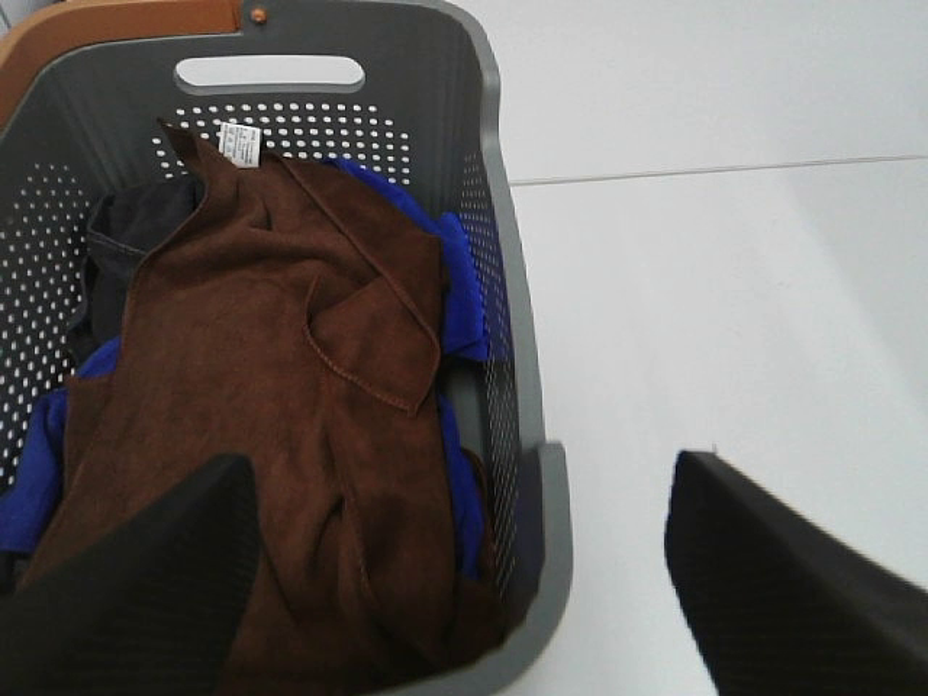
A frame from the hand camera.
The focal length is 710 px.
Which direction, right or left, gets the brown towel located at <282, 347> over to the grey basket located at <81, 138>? left
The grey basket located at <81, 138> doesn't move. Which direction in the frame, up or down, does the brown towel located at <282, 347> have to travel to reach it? up
